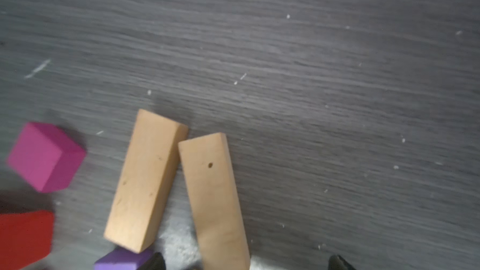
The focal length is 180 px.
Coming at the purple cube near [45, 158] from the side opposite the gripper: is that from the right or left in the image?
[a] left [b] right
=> a
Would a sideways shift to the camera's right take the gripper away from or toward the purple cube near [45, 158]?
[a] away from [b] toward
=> a
